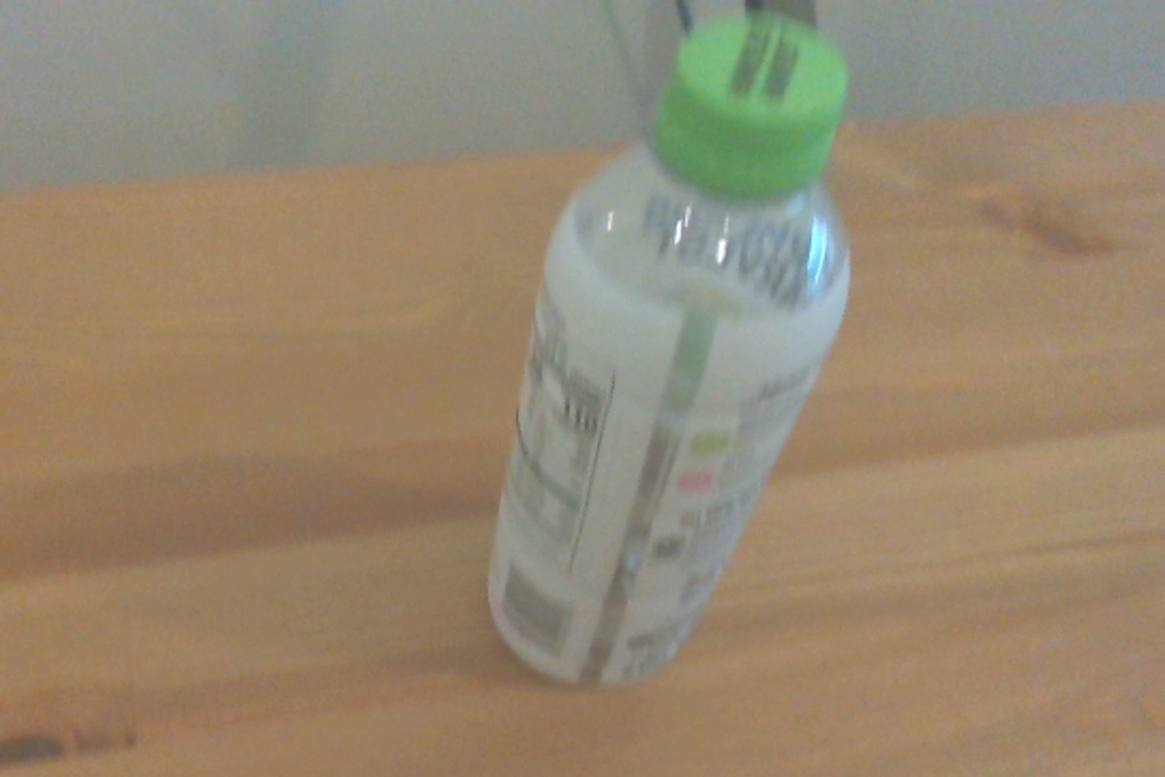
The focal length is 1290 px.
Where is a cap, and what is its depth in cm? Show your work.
Pixel: (750, 108)
Endpoints: (670, 80), (834, 129)
Apparent span = sqrt((834 - 670)**2 + (129 - 80)**2) = 171 px
Physical span ~ 3.2 cm
Distance = focal length * physical span / apparent span = 1290 * 3.2 / 171 = 24.1 cm
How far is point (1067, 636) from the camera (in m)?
0.39
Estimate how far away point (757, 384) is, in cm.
26.3
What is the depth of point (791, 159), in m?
0.24
